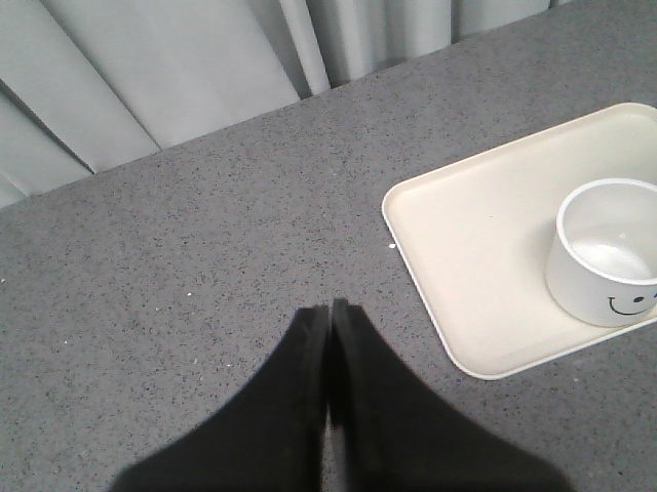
the spot at column 139, row 73-the spot at column 400, row 343 closer to camera:
the spot at column 400, row 343
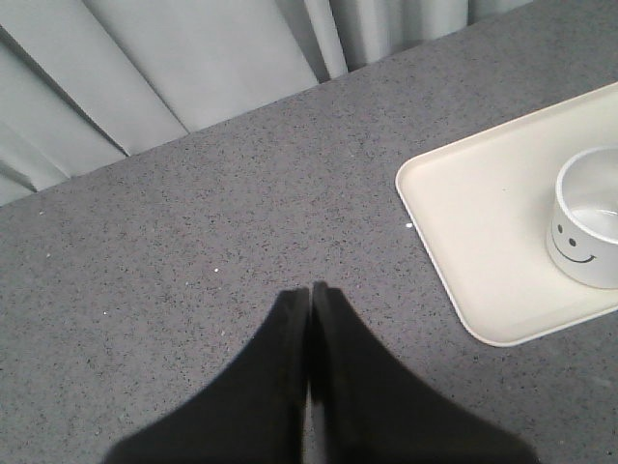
the spot at column 168, row 416-the spot at column 373, row 306 closer to camera:
the spot at column 168, row 416
